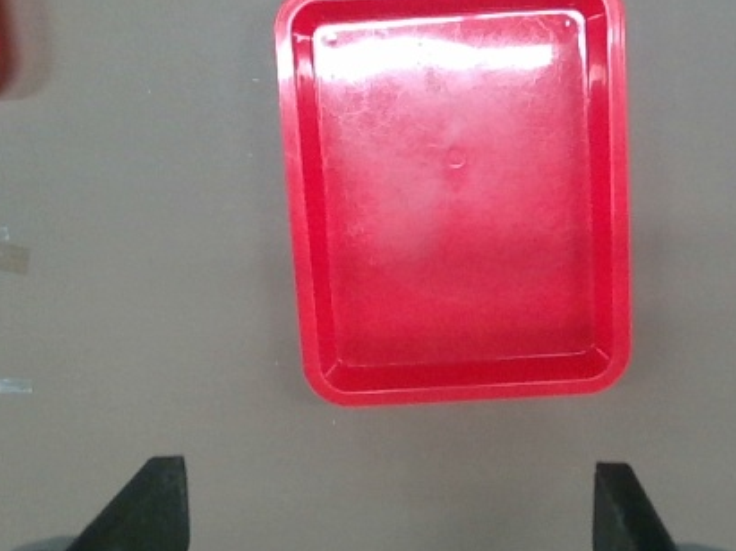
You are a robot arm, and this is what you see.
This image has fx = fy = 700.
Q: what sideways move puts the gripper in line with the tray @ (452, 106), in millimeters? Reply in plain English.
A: The left/right displacement of the tray @ (452, 106) relative to the tool tip is 22 millimeters right.
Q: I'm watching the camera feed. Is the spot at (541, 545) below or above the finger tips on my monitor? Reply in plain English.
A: The spot at (541, 545) appears below the finger tips in the photo.
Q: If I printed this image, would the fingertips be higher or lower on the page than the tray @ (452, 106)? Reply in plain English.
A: The fingertips are lower in the image.
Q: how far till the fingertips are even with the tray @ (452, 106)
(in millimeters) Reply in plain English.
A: The tray @ (452, 106) lies ahead of the gripper tips, along the gripper axis, by 409 millimeters.
